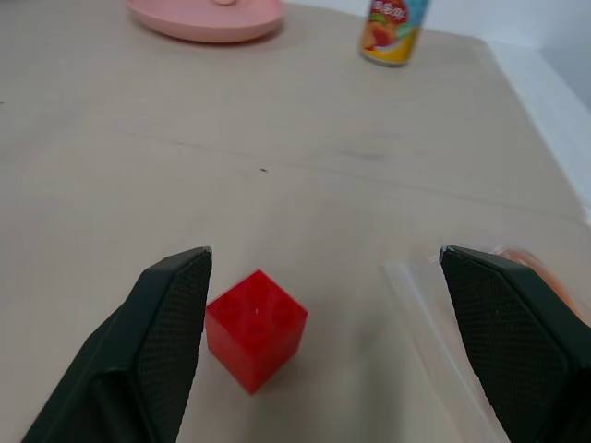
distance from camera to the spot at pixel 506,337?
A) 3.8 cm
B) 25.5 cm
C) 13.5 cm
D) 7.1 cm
D) 7.1 cm
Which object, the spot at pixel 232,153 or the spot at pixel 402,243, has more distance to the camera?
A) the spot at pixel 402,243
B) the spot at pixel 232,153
B) the spot at pixel 232,153
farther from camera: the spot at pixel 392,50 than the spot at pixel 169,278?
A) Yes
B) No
A) Yes
